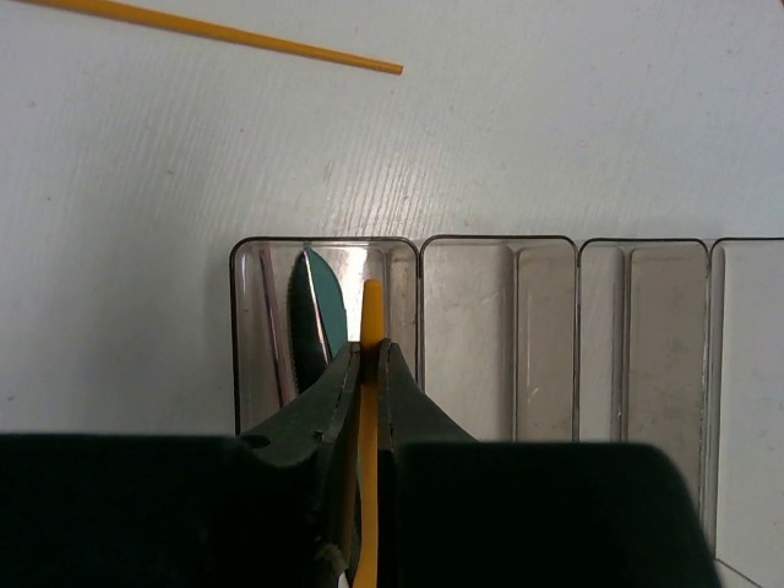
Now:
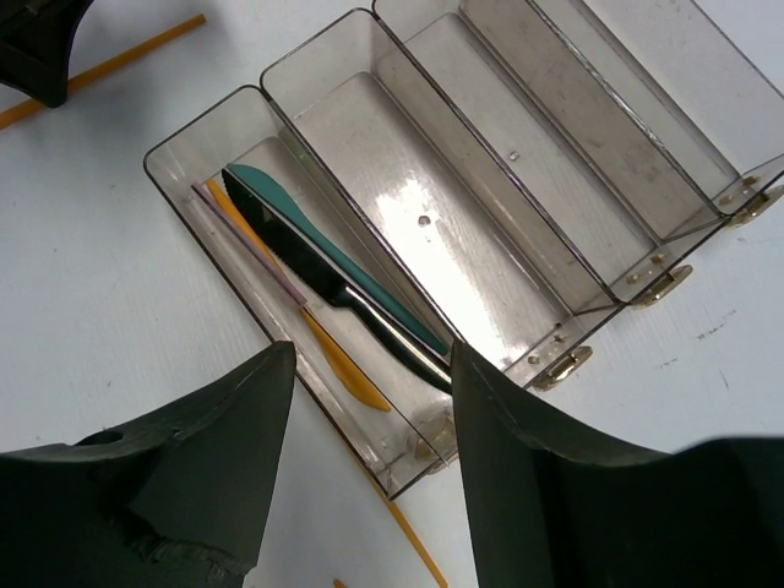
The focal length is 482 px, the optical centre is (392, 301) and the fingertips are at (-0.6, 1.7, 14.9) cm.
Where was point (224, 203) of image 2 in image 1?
[280, 296]
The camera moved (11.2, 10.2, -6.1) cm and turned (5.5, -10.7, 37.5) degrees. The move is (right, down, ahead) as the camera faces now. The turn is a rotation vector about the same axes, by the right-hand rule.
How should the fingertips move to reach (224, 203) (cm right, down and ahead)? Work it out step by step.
In image 1: (280, 296)
Lens distortion: small
Corrected for the turn = (280, 296) rotated by (-5.5, 10.7, -37.5) degrees = (400, 379)
Disparity in x = 400 − 224 = 176 px
Pixels from centre = 400 − 392 = 8 px
Depth = (focal length × move right − pixels from centre × move ahead) ÷ disparity = (482 × 11.2 − 8 × (-6.1)) ÷ 176 = (5398.4 − (-48.8)) ÷ 176 = 5447.2 ÷ 176 = 30.9 cm
Right of the camera = (x − centre x) × depth ÷ focal length = (224 − 392) × 30.9 ÷ 482 = -10.8 cm
Down from the camera = (y − centre y) × depth ÷ focal length = (203 − 301) × 30.9 ÷ 482 = -6.3 cm
Offset = (right, down, depth) − fingertips = (-10.8, -6.3, 30.9) − (-0.6, 1.7, 14.9) = (-10.2, -8.0, 16.0) cm
Would the fingertips close on that exact spot? no
